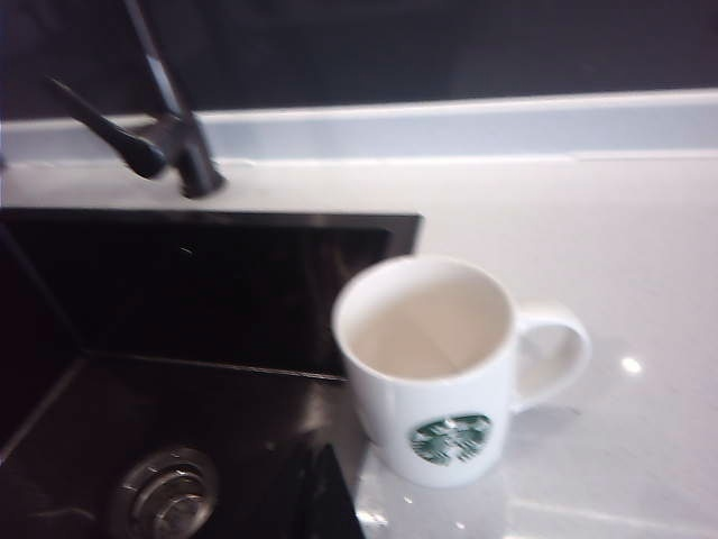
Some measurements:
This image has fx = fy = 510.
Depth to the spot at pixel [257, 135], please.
Roughly 57.4 cm

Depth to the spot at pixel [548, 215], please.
Roughly 43.6 cm

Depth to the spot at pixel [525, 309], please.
Roughly 24.5 cm

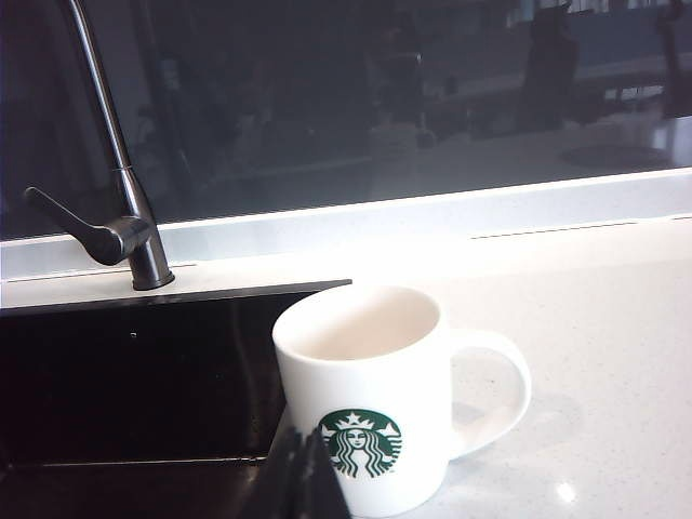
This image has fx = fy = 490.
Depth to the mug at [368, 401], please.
Roughly 20.7 cm

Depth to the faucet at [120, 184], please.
Roughly 55.3 cm

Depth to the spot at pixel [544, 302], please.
Roughly 42.1 cm

